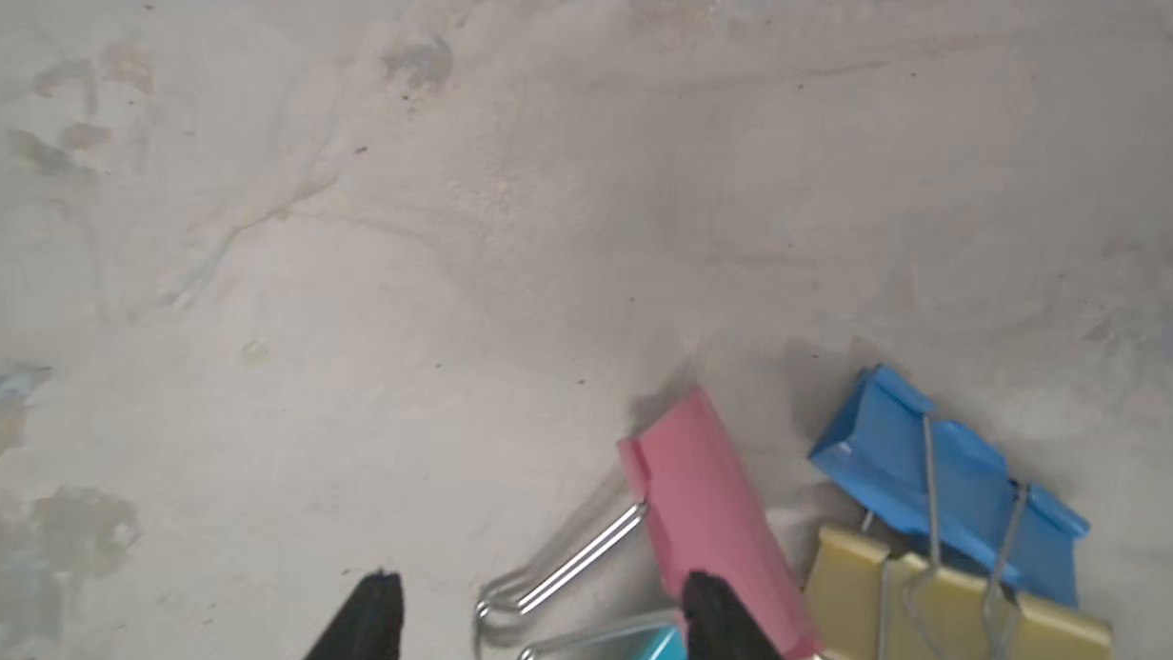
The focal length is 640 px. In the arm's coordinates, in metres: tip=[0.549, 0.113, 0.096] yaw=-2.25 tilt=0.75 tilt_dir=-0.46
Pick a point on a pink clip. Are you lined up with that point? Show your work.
Pink clip: at (716, 529)
Spot straight below the gripper: (598, 547)
Gap right in the image ≈ 0.027 m
Gap up in the image ≈ 0.008 m
Image right, in the arm's axes = (cos(yaw), sin(yaw)) = (cos(-2.25), sin(-2.25)) = (-0.628, -0.778)
Image up, in the arm's axes = (-sin(yaw), cos(yaw)) = (0.778, -0.628)
Move = gap right * image right + gap up * image up = 0.027 * (-0.628, -0.778) + 0.008 * (0.778, -0.628) = (-0.011, -0.026) m
Goal = tip + move = (0.549, 0.113) + (-0.011, -0.026) = (0.538, 0.087) m
Length of the move = sqrt((-0.011)^2 + (-0.026)^2) = 0.028 m
Lined up (within 0.02 m)? 0.028 >= 0.02, so no
